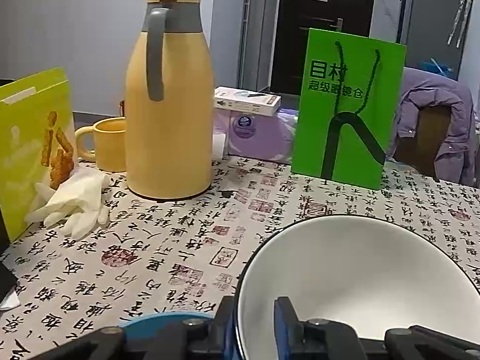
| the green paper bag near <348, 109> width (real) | 175 millimetres. |
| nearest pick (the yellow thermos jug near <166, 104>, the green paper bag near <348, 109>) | The yellow thermos jug. |
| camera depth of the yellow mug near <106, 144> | 630 millimetres. |
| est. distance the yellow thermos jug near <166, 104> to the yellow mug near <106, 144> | 195 millimetres. |
